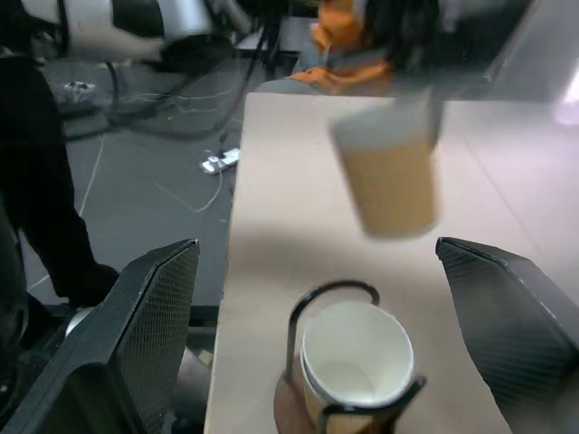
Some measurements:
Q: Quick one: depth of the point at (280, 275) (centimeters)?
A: around 40.0cm
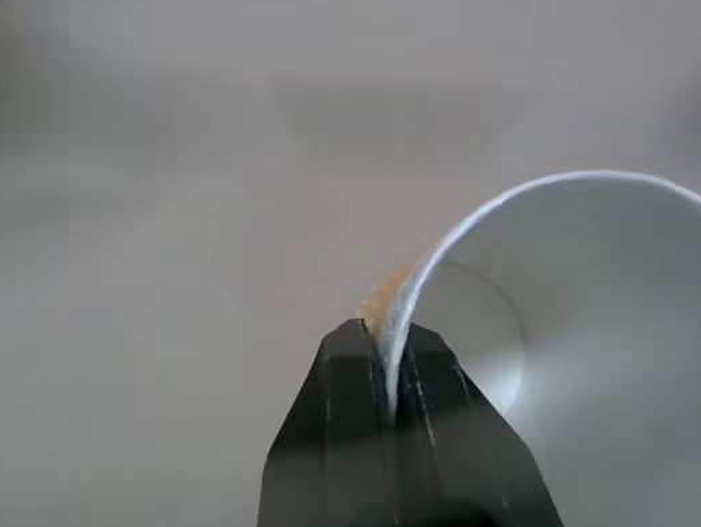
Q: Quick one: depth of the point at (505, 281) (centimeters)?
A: around 14.4cm
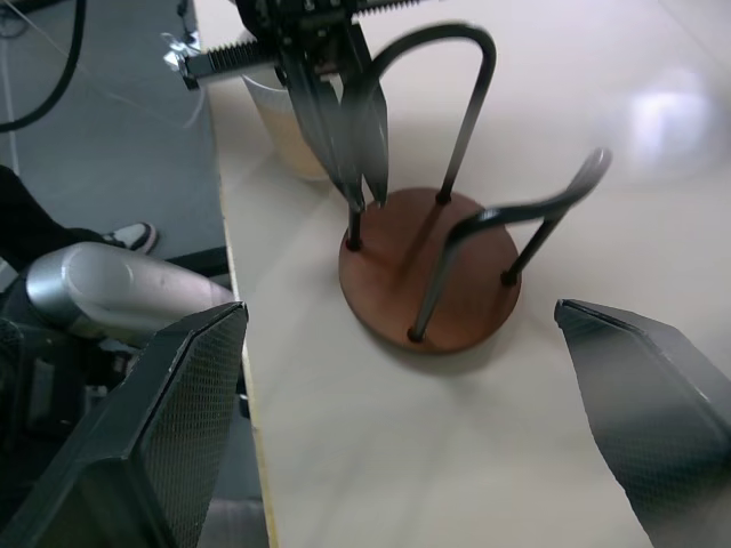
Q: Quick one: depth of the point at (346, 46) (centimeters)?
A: around 19.1cm
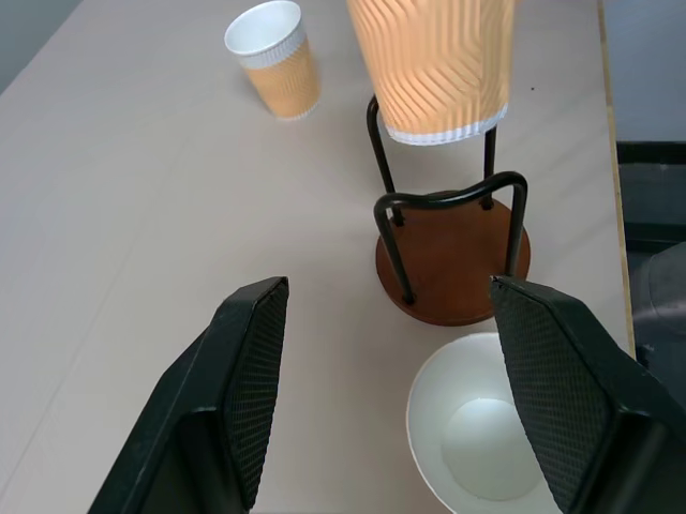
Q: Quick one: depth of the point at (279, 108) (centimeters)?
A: around 41.2cm
